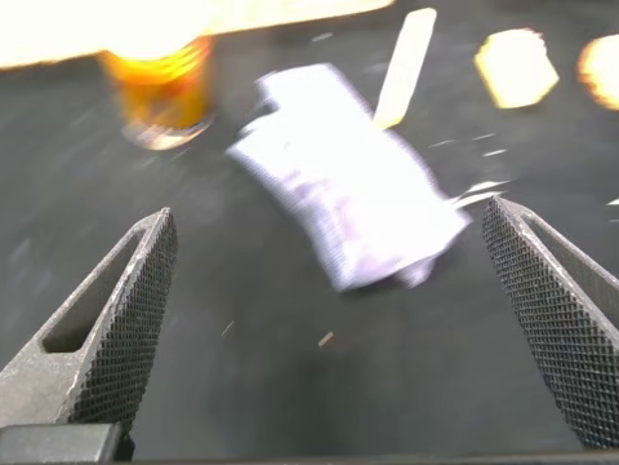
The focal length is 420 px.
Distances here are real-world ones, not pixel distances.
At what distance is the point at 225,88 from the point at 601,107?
1.229 ft

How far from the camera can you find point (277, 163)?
307 mm

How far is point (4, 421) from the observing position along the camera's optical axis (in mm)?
63

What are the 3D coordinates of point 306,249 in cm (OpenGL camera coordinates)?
(-0.3, -1.3, -30.2)

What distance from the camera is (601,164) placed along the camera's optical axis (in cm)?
39.4

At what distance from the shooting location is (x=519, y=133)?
1.281 feet

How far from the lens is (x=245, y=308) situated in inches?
10.91

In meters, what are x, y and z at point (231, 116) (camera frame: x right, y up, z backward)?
(-0.064, 0.094, -0.338)

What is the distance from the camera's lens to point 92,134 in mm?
307

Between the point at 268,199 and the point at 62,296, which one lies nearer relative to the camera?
the point at 62,296

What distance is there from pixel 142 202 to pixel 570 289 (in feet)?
0.891

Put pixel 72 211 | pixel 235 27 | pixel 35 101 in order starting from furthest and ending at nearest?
1. pixel 235 27
2. pixel 35 101
3. pixel 72 211

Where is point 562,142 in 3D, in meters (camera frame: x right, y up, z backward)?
(0.238, 0.084, -0.396)

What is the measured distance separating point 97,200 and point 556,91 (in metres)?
0.437

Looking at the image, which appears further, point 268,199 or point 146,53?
point 268,199

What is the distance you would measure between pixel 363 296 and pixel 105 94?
0.254 metres

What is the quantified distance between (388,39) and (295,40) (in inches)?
3.70

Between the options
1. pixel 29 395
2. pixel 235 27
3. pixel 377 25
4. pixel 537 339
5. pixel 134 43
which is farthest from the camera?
pixel 377 25

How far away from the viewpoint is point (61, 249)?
0.269 m

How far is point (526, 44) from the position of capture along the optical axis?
0.394 metres

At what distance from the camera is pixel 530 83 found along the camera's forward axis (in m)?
0.389

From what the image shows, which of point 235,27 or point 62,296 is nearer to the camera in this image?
point 62,296

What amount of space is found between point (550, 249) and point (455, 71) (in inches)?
14.10
